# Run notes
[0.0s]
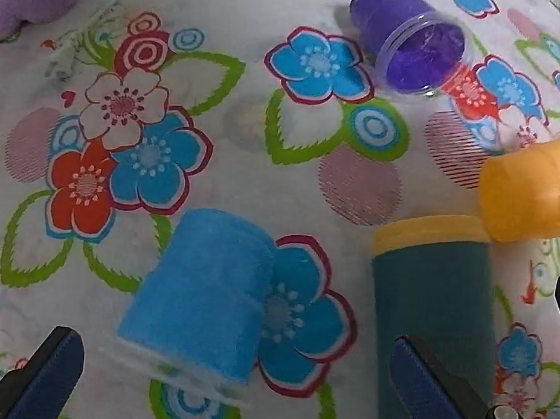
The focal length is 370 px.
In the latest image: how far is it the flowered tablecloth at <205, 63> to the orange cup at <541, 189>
~24.6 cm.

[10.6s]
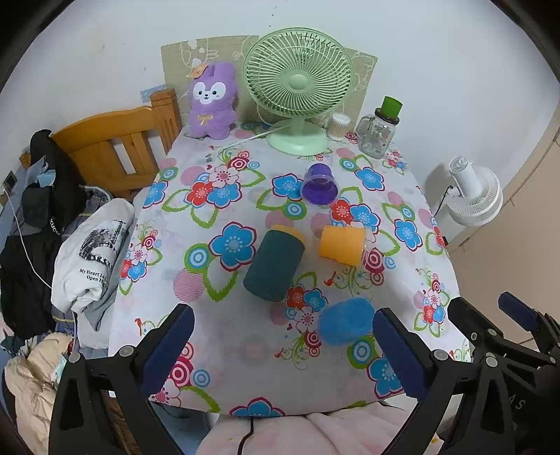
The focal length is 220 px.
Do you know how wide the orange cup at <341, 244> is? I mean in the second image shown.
~7.3 cm.

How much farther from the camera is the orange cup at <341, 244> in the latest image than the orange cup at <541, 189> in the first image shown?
17.6 cm.

